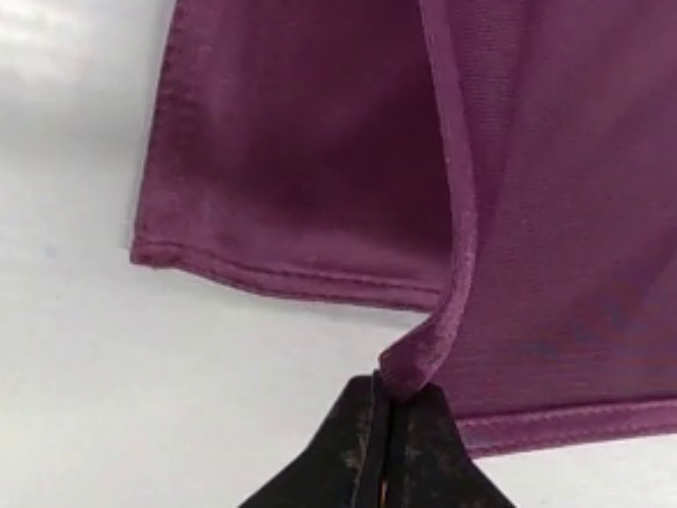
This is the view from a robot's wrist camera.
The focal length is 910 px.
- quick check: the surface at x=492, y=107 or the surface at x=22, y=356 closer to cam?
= surface at x=492, y=107
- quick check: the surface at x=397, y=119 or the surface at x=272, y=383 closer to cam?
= surface at x=397, y=119
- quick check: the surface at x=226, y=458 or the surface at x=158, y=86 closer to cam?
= surface at x=158, y=86
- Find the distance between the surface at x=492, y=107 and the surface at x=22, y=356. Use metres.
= 0.115
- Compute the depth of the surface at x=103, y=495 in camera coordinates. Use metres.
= 0.225
